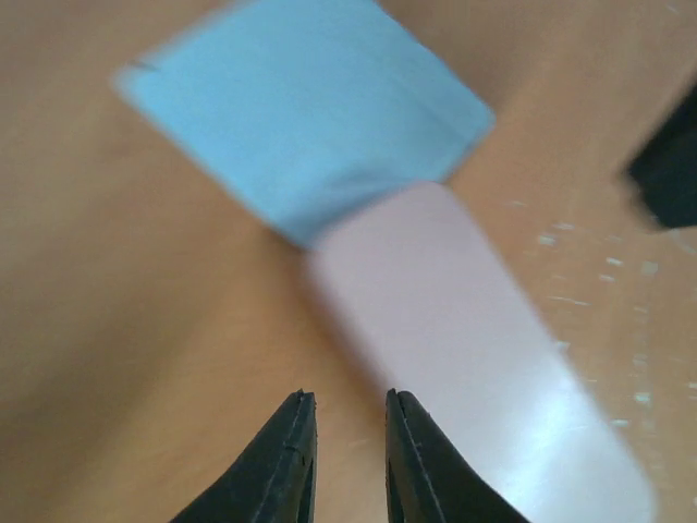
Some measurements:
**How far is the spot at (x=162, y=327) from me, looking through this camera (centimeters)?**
16.3 cm

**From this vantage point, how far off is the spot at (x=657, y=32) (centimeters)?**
30.5 cm

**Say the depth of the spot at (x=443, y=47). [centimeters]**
24.3 cm

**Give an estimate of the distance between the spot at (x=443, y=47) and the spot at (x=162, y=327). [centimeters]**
21.1 cm

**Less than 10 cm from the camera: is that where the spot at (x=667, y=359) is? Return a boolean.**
False

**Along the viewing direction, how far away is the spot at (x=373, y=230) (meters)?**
0.164 m

